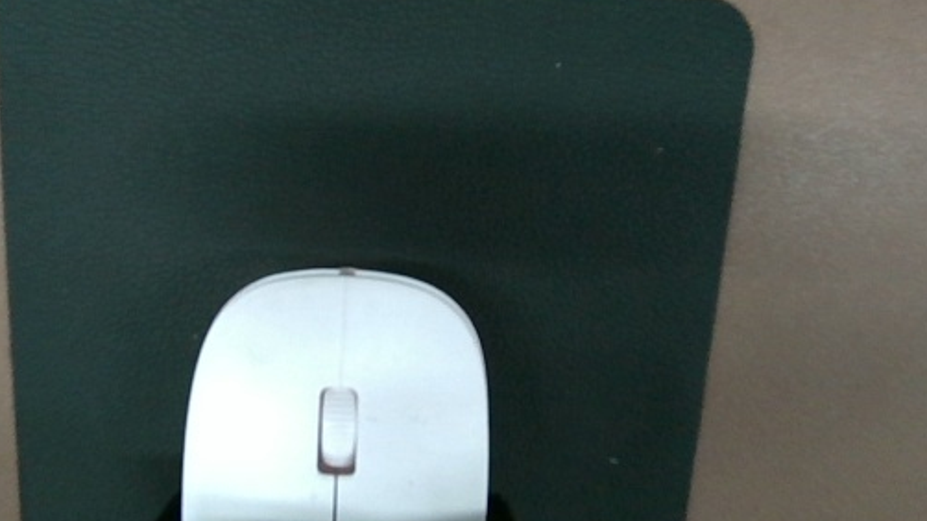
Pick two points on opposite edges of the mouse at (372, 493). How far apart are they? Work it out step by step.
Physical span: about 5.9 cm
Opposite edges: (181, 493), (486, 493)
Span in the image = 486 - 181 = 305 px
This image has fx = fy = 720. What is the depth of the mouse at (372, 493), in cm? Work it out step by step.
Depth = focal length * physical span / span in the image = 720 * 5.9 / 305 = 13.9 cm
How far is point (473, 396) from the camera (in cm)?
14.0
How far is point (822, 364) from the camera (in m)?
0.172
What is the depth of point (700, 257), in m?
0.166
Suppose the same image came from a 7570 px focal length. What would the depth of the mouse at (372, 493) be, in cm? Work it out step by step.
Depth = focal length * physical span / span in the image = 7570 * 5.9 / 305 = 146.4 cm
